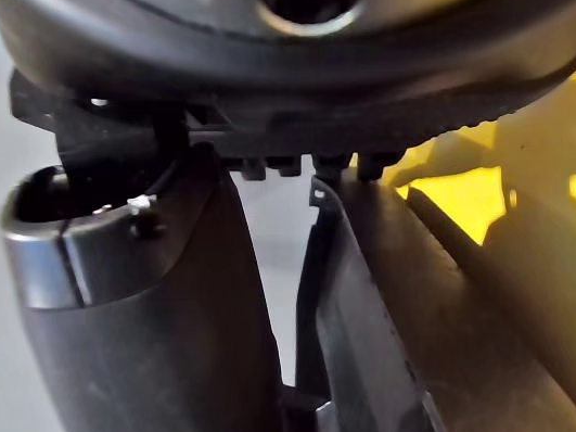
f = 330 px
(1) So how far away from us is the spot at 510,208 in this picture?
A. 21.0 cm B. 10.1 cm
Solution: B. 10.1 cm
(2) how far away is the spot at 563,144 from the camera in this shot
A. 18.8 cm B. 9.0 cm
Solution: B. 9.0 cm
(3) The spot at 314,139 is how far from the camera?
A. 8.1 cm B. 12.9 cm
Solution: A. 8.1 cm
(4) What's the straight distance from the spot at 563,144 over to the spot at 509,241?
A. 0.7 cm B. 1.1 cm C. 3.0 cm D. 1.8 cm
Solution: C. 3.0 cm
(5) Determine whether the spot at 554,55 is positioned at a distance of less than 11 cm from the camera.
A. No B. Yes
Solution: B. Yes
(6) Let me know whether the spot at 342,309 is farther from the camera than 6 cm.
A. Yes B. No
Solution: A. Yes
